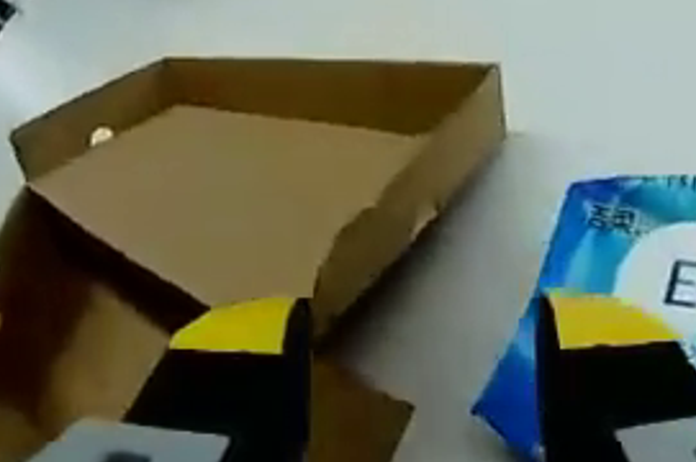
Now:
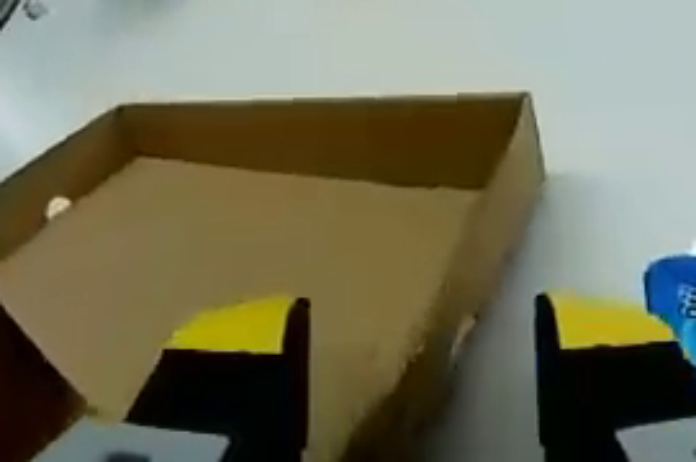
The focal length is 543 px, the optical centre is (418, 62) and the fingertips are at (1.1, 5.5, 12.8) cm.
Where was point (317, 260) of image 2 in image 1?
[316, 191]
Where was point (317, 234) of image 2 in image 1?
[325, 160]
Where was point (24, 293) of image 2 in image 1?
[68, 199]
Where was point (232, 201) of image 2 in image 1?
[259, 134]
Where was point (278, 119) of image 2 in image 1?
[305, 71]
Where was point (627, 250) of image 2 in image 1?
[558, 188]
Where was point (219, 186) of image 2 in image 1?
[248, 123]
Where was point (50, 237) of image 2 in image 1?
[92, 159]
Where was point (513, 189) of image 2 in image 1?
[475, 130]
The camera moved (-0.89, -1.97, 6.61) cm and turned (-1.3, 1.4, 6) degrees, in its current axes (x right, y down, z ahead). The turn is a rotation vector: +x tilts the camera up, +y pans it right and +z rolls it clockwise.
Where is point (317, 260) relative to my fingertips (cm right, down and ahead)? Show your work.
In image 1: (316, 191)
Lens distortion: too large to triangulate
Depth by eye ~ 19.8 cm
Right of the camera ~ -3.9 cm
Down from the camera ~ 7.7 cm
Offset = (right, down, depth) - fingertips = (-3.9, 7.7, 19.8) - (1.1, 5.5, 12.8) = (-5.0, 2.2, 7.0) cm
Would closing now pinch that exact spot? no
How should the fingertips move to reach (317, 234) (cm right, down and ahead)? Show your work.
In image 1: (325, 160)
Lens distortion: too large to triangulate
Depth by eye ~ 21.4 cm
Right of the camera ~ -4.2 cm
Down from the camera ~ 7.1 cm
Offset = (right, down, depth) - fingertips = (-4.2, 7.1, 21.4) - (1.1, 5.5, 12.8) = (-5.3, 1.6, 8.6) cm
Would closing now pinch that exact spot? no
